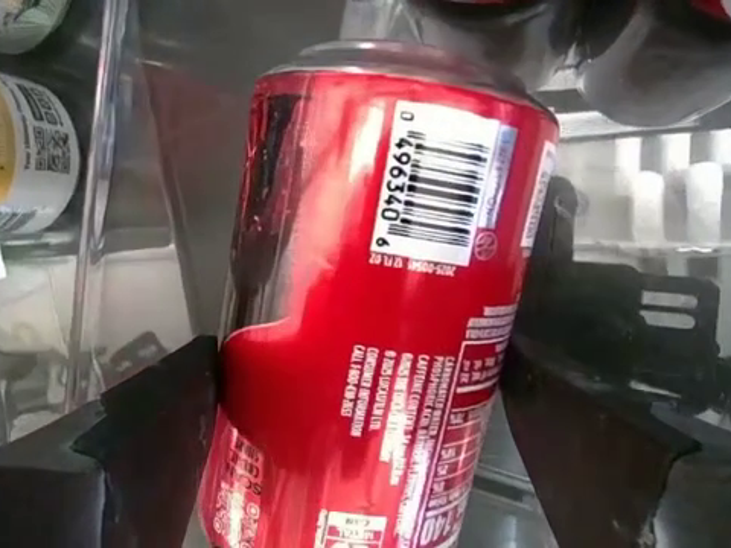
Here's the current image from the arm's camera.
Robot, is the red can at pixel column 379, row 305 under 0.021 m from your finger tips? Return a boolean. false
